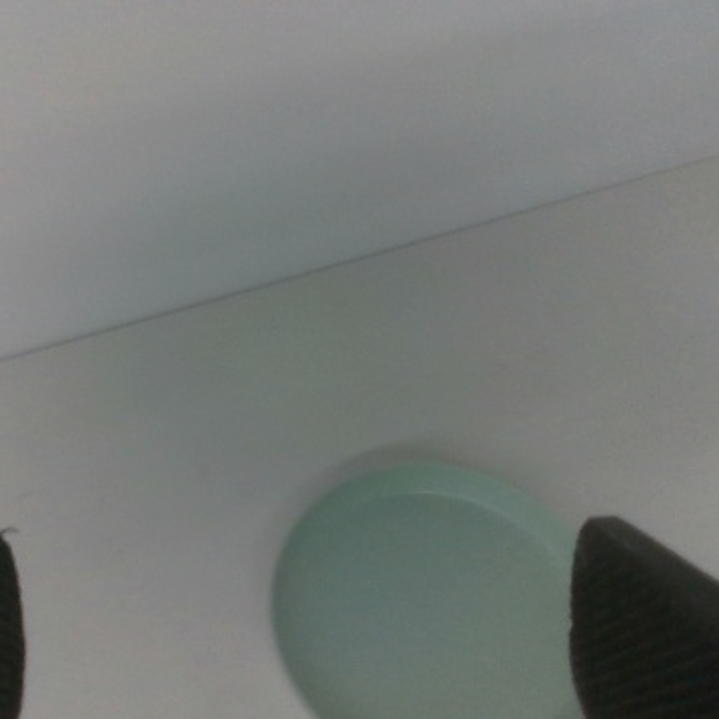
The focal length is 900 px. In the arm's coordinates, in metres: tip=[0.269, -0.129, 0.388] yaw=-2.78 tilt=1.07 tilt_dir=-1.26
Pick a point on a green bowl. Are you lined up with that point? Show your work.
Green bowl: at (418, 580)
Where the gripper would land if it went straight down: below the picture
Error right in the picture ~ 0.105 m
Error up in the picture ~ 0.189 m
Picture right, in the arm's axes = (cos(yaw), sin(yaw)) = (cos(-2.78), sin(-2.78)) = (-0.935, -0.354)
Picture up, in the arm's axes = (-sin(yaw), cos(yaw)) = (0.354, -0.935)
Move = error right * picture right + error up * picture up = 0.105 * (-0.935, -0.354) + 0.189 * (0.354, -0.935) = (-0.031, -0.214) m
Target = tip + move = (0.269, -0.129) + (-0.031, -0.214) = (0.238, -0.343) m
Length of the move = sqrt((-0.031)**2 + (-0.214)**2) = 0.216 m
Lined up (within 0.02 m)? 0.216 >= 0.02, so no
